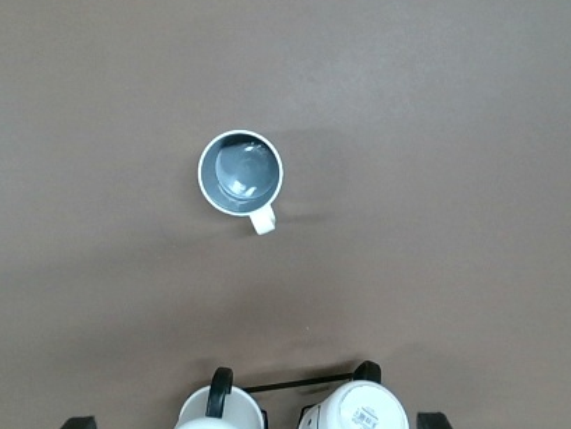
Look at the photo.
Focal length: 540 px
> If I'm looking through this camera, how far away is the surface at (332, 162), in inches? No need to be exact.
The depth is 24 inches.
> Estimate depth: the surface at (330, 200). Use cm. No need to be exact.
That's 62 centimetres.
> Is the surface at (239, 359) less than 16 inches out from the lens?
No
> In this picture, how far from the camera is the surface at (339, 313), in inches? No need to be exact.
Its depth is about 25 inches.
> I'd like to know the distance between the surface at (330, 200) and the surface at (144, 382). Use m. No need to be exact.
Around 0.32 metres.
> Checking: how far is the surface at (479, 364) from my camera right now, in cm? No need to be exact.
It's roughly 64 centimetres from the lens.
